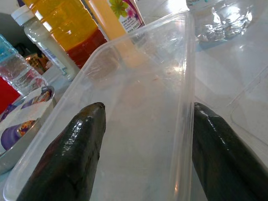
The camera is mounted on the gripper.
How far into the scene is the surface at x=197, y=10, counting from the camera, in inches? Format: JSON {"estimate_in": 7}
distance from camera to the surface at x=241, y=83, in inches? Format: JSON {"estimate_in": 5}
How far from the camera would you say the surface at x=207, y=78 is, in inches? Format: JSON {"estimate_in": 6}
